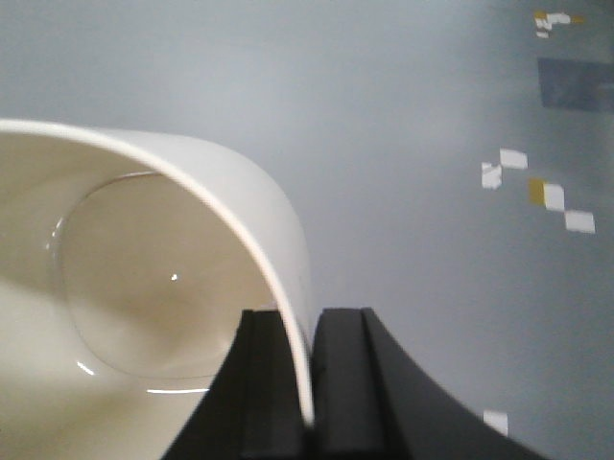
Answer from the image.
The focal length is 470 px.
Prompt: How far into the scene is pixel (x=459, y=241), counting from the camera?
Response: Approximately 1244 mm.

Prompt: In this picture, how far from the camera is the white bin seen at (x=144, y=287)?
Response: Somewhere near 183 mm.

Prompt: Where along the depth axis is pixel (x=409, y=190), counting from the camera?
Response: I'd say 1288 mm.

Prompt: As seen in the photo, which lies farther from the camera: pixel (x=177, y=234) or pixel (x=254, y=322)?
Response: It's pixel (x=177, y=234).

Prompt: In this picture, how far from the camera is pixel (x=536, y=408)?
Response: That's 1022 mm.

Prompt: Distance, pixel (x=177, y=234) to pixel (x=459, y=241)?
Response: They're about 1158 mm apart.

